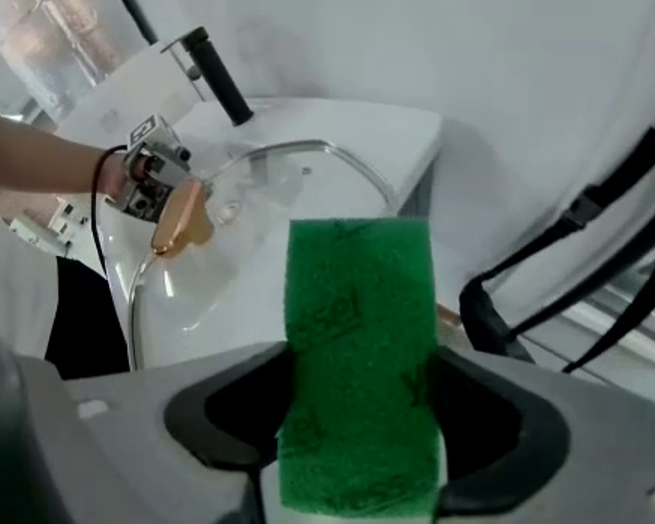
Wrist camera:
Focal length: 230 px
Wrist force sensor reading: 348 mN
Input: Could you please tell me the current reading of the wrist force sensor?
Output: The wrist force sensor reads 348 mN.
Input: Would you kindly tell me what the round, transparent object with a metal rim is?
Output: It is a glass lid, like one for a cooking pot.
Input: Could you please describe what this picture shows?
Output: A gripper holds a green scouring sponge in front of a white surface, where a clear glass lid with a brown handle is being held by another gripper-like device near a person's arm.
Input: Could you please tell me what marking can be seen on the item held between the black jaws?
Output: Faint, dark printed lettering
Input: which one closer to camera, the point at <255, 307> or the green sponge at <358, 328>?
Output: The green sponge at <358, 328>
